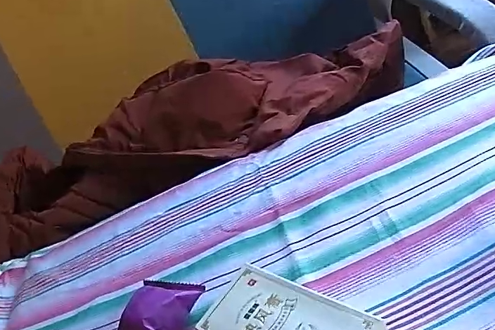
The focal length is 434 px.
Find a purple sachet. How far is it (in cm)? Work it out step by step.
Pixel: (157, 313)
Edge pixels: (127, 303), (187, 328)
Apparent span = sqrt((187 - 127)^2 + (328 - 303)^2) = 65 px
Physical span: about 4.7 cm
Depth = focal length * physical span / apparent span = 434 * 4.7 / 65 = 31.4 cm
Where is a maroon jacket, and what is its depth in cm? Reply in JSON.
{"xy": [177, 132], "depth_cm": 50.7}
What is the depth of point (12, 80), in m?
0.829
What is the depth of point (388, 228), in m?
0.300
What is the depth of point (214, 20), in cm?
81.3
